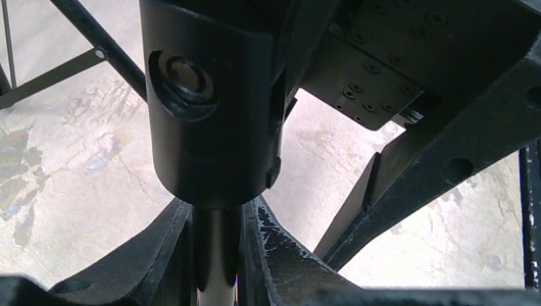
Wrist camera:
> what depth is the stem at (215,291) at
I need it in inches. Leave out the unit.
4.5
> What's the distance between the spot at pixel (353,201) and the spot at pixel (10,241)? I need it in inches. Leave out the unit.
10.9
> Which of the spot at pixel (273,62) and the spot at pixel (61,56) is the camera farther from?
spot at pixel (61,56)
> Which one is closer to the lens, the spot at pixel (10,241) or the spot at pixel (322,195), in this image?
spot at pixel (10,241)
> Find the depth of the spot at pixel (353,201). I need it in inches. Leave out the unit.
6.6
